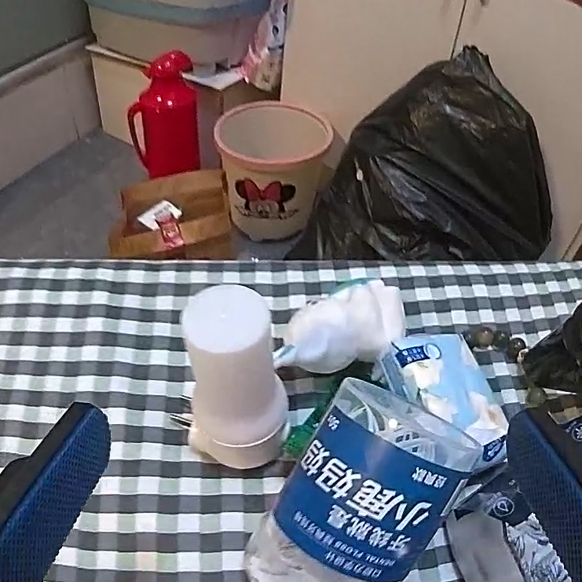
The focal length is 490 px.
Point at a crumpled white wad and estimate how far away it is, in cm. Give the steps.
Position in the image: (350, 327)
Edge pixels: (284, 345), (403, 311)
Size in pixels = √((403 - 284)² + (345 - 311)²) = 124 px
Real size ≈ 6.4 cm
Depth = focal length × real size / size in pixels = 490 × 6.4 / 124 = 25.3 cm
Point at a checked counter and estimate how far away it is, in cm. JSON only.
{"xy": [28, 331], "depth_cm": 25.2}
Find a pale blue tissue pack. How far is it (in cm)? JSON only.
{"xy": [441, 378], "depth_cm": 22.2}
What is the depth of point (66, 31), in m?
1.042
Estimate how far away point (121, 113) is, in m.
1.189
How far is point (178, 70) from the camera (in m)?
0.858
